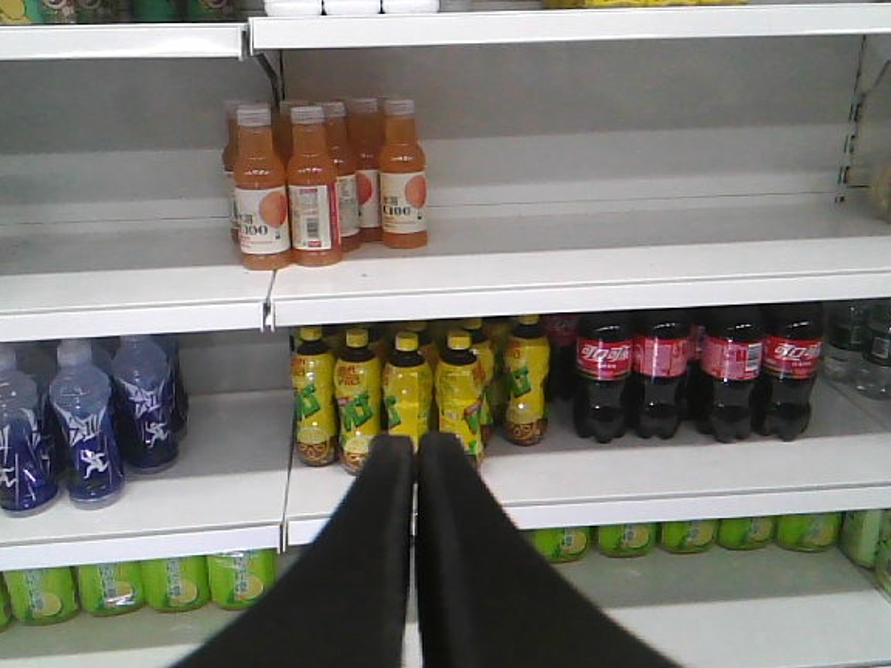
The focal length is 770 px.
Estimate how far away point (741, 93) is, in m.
1.176
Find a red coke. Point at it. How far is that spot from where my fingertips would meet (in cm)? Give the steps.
Where the fingertips would meet: at (410, 490), depth ≈ 12.0 cm
Red coke: at (794, 327), depth ≈ 107.0 cm
Ahead = object depth - fingertip depth = 107.0 - 12.0 = 95.0 cm
Right of the fingertips ≈ 53.3 cm
Down from the fingertips ≈ 0.8 cm
Total distance = sqrt(ahead^2 + right^2 + down^2) = sqrt(95.0^2 + 53.3^2 + 0.8^2) = 108.9 cm
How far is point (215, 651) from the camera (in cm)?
6.5
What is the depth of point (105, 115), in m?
1.118
